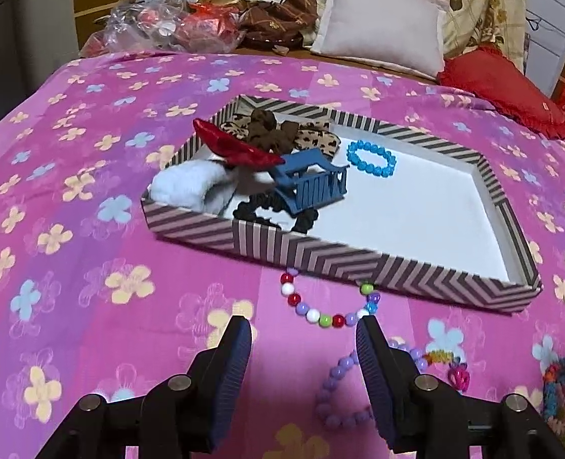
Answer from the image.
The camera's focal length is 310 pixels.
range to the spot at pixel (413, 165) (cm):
35
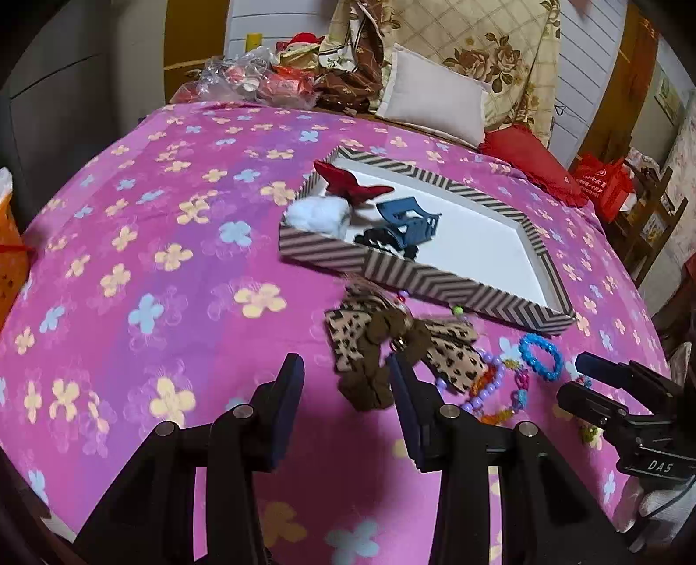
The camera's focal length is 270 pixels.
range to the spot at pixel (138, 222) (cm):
26
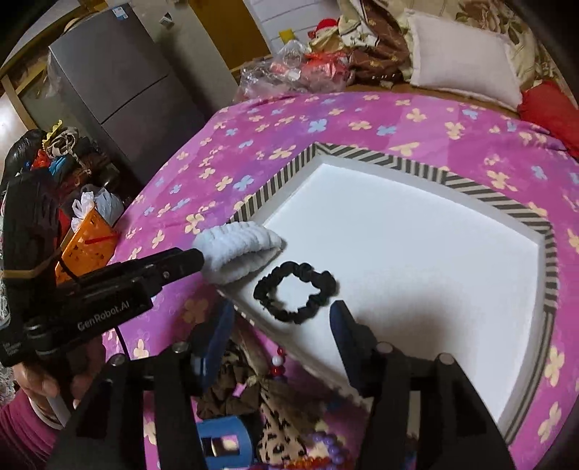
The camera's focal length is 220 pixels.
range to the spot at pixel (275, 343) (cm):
16
